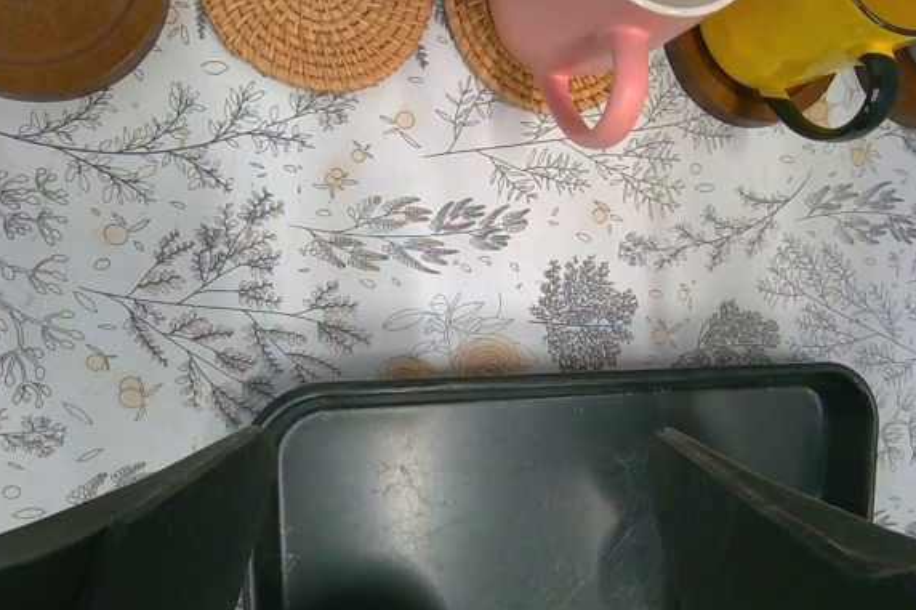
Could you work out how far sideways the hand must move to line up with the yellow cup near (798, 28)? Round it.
6 inches to the right or so.
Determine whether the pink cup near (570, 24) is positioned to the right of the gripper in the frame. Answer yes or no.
Yes
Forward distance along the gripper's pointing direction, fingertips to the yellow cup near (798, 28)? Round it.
Estimated 8 inches.
